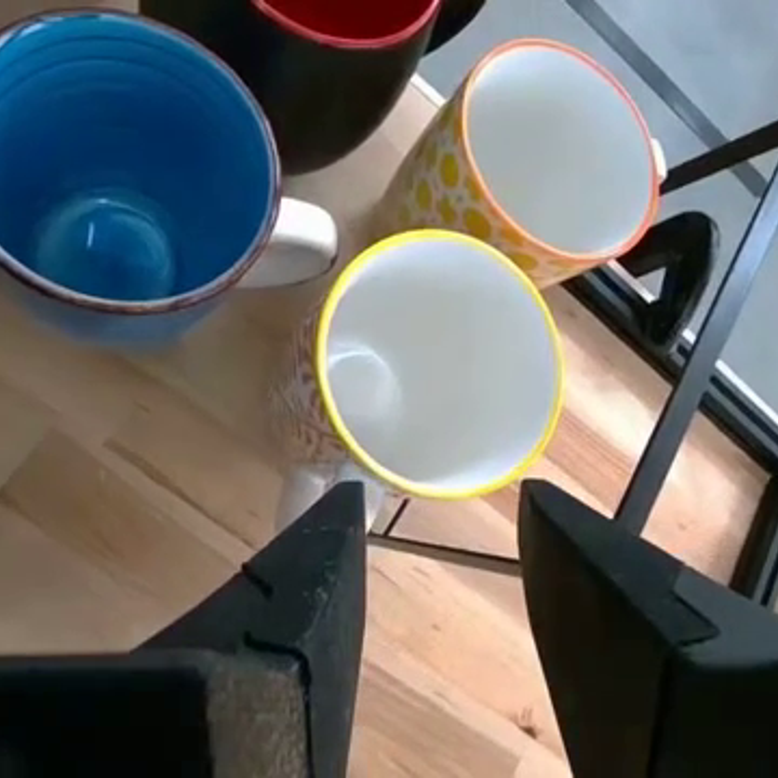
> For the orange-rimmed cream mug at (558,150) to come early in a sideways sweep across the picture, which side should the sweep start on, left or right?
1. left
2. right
2.
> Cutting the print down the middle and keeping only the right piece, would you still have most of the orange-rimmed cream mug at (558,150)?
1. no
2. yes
2.
